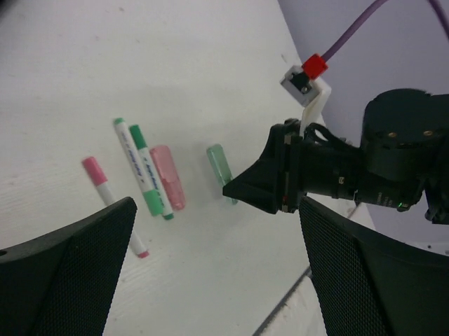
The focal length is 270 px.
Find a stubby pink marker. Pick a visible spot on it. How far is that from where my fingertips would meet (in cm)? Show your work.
Where the fingertips would meet: at (213, 215), depth ~ 14.8 cm
Stubby pink marker: at (161, 154), depth ~ 34.3 cm
Ahead = object depth - fingertip depth = 34.3 - 14.8 = 19.5 cm
Right of the fingertips ~ -7.6 cm
Down from the fingertips ~ -4.4 cm
Distance = sqrt(ahead**2 + right**2 + down**2) = sqrt(19.5**2 + (-7.6)**2 + (-4.4)**2) = 21.4 cm
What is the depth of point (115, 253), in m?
0.123
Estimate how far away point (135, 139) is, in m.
0.329
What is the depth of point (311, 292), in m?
0.493
